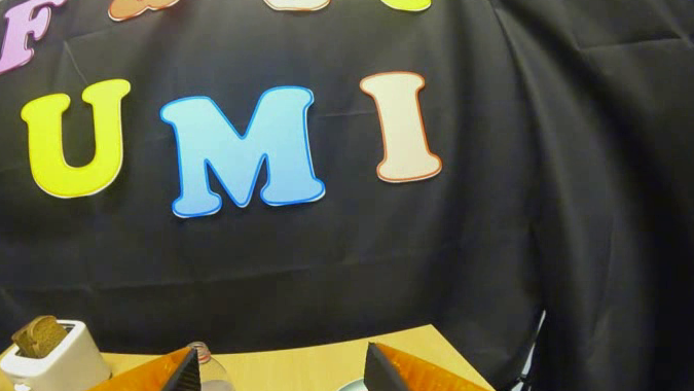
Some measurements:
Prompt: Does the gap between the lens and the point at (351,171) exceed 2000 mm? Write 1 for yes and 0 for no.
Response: 0

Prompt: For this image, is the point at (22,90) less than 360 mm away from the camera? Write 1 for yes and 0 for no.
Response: 0

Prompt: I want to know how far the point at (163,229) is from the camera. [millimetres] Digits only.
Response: 674

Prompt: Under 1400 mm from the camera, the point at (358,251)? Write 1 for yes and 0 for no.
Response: 1

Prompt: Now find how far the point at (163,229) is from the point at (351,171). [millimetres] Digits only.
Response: 464

